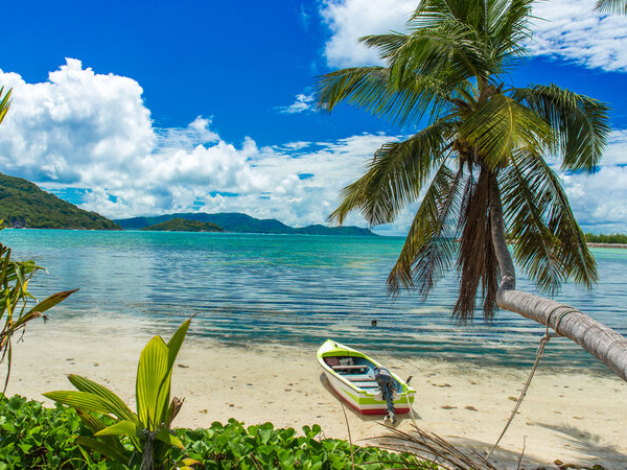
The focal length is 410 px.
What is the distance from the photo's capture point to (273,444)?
3.20 metres

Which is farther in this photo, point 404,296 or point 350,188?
point 404,296

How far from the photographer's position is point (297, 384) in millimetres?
9054

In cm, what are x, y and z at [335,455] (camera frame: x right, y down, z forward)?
(16, 162, 304)

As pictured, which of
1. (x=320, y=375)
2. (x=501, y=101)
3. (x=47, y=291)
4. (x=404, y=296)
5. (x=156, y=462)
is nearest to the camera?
(x=156, y=462)

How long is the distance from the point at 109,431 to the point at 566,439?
7.60m

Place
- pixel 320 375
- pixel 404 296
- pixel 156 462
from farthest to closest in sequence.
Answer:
1. pixel 404 296
2. pixel 320 375
3. pixel 156 462

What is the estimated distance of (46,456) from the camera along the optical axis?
9.57 ft

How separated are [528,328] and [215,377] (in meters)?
12.8

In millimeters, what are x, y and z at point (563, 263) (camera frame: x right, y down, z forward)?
(3638, 424, 6376)

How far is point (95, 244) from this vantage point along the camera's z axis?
69.4 metres

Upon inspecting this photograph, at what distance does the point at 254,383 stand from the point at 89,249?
56.4 m

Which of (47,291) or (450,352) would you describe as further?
(47,291)

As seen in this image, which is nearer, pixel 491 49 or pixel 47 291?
pixel 491 49

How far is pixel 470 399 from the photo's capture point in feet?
28.8

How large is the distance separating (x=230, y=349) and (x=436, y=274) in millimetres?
6426

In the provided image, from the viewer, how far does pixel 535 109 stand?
6.17 metres

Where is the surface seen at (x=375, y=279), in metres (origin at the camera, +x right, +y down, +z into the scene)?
(4.51, 3.31, 31.08)

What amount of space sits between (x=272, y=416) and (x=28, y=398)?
449 centimetres

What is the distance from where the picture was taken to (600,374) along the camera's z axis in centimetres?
1136

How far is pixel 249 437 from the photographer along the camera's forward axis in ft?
11.0

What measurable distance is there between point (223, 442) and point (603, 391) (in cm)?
1029

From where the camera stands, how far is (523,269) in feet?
22.4
